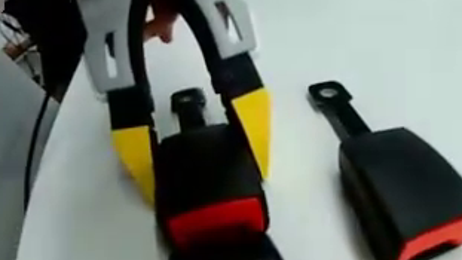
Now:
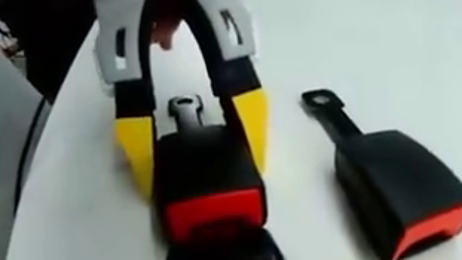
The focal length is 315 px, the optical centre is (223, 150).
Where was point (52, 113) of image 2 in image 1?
[59, 116]
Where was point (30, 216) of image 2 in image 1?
[38, 220]
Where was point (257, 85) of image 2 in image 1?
[258, 84]
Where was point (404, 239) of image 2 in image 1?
[407, 250]
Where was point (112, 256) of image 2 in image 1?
out of view
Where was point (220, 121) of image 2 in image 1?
[223, 119]
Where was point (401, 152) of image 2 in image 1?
[408, 154]
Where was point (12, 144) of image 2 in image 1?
[21, 147]
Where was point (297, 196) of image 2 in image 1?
[300, 199]
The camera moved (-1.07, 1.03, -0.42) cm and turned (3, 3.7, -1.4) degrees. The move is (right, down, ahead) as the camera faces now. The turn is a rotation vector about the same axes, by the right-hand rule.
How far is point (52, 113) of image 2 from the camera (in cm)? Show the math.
In image 1: (59, 116)
Lens distortion: too large to triangulate
Depth ≈ 29.5 cm
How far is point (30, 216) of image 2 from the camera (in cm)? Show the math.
In image 1: (38, 220)
Lens distortion: too large to triangulate
Depth ≈ 18.1 cm
